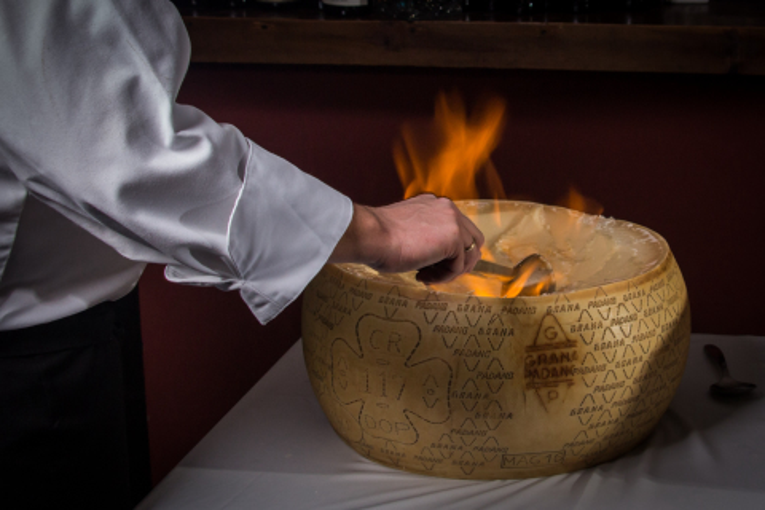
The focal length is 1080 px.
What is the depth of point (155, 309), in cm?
166.5
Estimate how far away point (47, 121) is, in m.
0.81
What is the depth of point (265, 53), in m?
1.46
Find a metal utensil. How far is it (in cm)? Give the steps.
Location: (521, 274)
Edges: (474, 268), (553, 279)
Span in pixels = sqrt((553 - 474)**2 + (279 - 268)**2) = 80 px
Actual span ~ 9.0 cm
Distance from the camera = focal length * actual span / span in pixels = 1080 * 9.0 / 80 = 121.5 cm
